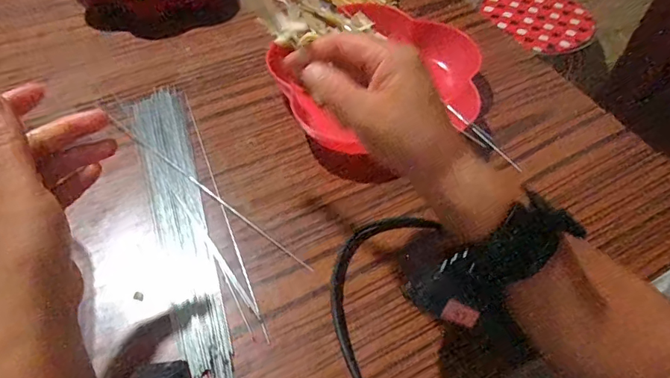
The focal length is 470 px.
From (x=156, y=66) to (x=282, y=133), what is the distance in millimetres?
176

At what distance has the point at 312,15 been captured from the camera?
474mm

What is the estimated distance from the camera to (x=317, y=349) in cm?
32.5

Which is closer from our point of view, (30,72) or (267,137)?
(267,137)

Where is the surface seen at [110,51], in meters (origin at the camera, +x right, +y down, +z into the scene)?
(-0.251, -0.153, 0.529)

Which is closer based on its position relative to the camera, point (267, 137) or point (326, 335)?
point (326, 335)

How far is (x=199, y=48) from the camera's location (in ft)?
1.75

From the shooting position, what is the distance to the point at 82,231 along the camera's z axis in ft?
1.22

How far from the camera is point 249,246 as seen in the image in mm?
369

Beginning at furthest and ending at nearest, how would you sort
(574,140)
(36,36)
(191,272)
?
(36,36) > (574,140) > (191,272)

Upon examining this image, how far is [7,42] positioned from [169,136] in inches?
10.18

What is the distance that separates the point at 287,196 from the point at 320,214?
0.121ft

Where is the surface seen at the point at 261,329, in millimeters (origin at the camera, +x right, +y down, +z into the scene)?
(-52, 100, 334)

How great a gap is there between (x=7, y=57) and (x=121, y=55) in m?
0.12

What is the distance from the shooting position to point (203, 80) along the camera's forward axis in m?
0.50

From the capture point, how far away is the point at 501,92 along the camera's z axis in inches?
20.49

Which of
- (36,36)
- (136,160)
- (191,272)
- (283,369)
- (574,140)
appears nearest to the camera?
(283,369)

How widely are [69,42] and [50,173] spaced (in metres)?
0.35

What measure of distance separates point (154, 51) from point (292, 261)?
0.32 m

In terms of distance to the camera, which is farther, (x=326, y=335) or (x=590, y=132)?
(x=590, y=132)

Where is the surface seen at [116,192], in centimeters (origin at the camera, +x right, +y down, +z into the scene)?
(-18.5, 0.3, 40.1)

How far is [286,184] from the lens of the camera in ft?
1.35

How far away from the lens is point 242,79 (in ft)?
1.63
